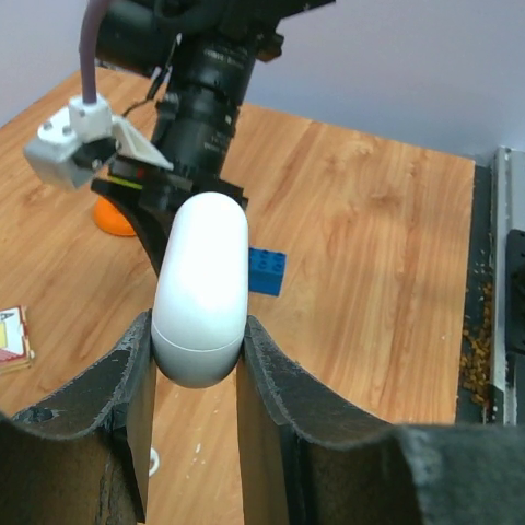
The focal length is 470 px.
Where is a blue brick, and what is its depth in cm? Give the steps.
Pixel: (267, 261)
Edge pixels: (261, 293), (269, 250)
Size in pixels = √((269 − 261)² + (293 − 250)²) = 44 px
True size ≈ 5.0 cm
Depth = focal length × true size ÷ size in pixels = 470 × 5.0 ÷ 44 = 53.4 cm
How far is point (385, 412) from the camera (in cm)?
44.8
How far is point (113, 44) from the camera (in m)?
0.305
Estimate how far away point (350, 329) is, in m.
0.511
